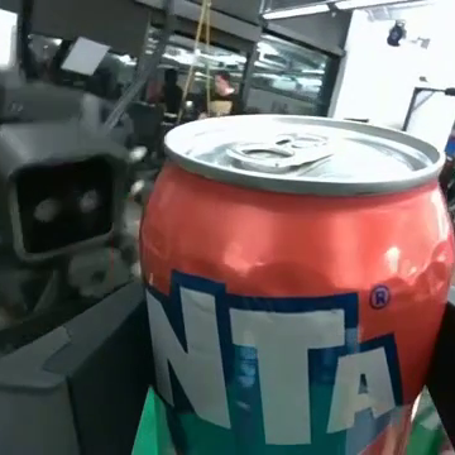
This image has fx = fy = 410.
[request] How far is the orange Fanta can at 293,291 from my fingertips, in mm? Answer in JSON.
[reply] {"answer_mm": 50}
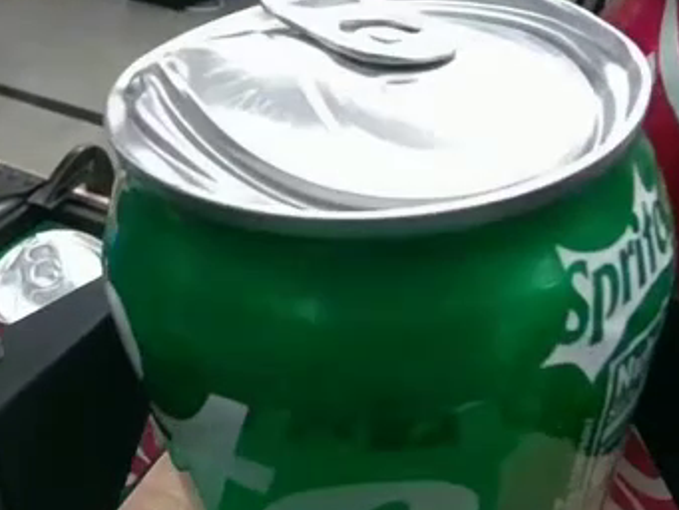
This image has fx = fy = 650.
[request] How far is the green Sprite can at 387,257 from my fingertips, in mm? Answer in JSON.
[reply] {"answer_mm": 53}
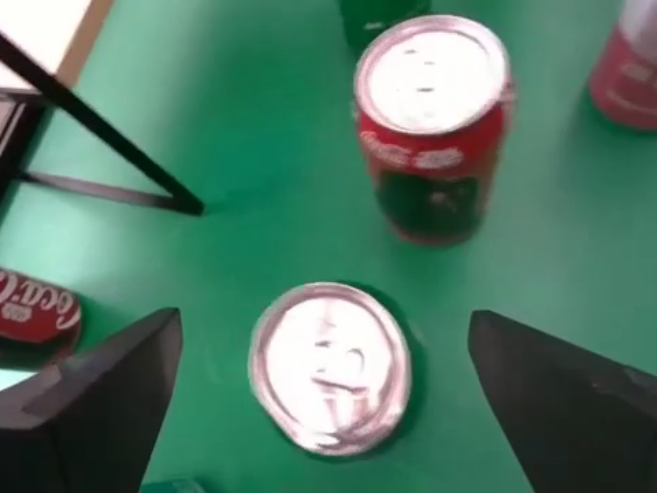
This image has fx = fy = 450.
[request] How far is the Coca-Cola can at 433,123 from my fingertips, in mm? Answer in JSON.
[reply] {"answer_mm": 95}
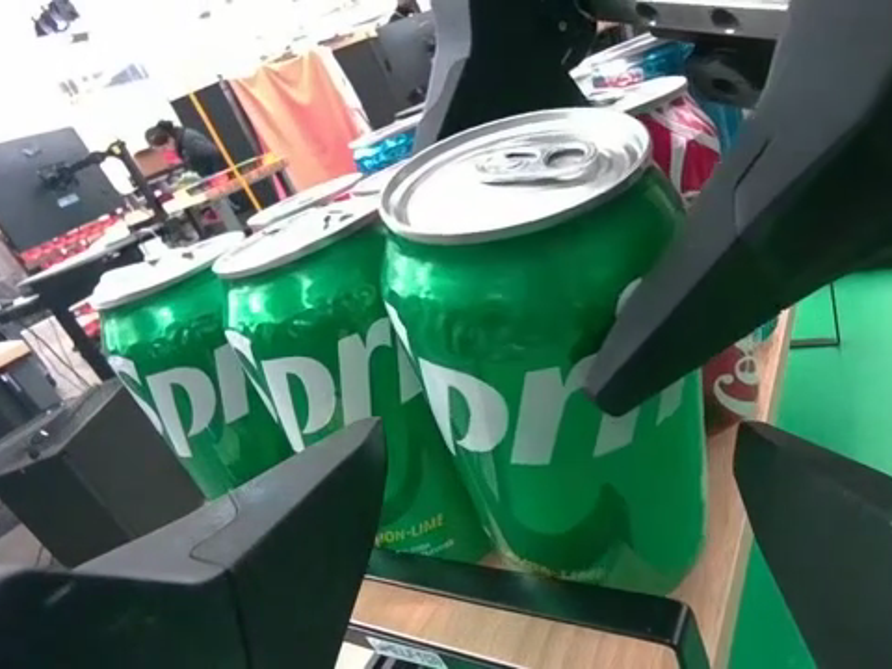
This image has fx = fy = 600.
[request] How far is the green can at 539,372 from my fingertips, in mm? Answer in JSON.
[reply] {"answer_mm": 16}
